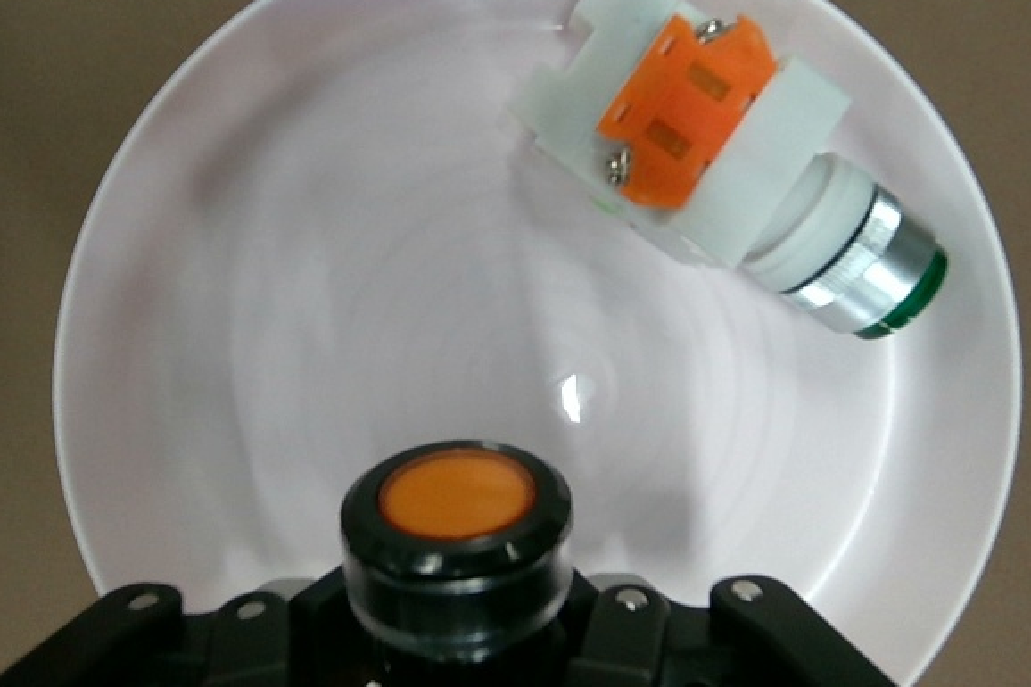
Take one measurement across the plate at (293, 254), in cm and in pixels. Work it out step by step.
Actual size ≈ 17.7 cm
Edge pixels: (83, 228), (1018, 329)
Size in pixels = √((1018 - 83)² + (329 - 228)²) = 940 px
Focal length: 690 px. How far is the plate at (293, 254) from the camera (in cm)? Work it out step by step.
Depth = focal length × actual size / size in pixels = 690 × 17.7 / 940 = 13.0 cm
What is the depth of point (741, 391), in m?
0.15
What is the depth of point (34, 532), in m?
0.15
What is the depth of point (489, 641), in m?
0.09
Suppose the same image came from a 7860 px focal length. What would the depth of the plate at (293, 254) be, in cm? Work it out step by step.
Depth = focal length × actual size / size in pixels = 7860 × 17.7 / 940 = 148.0 cm
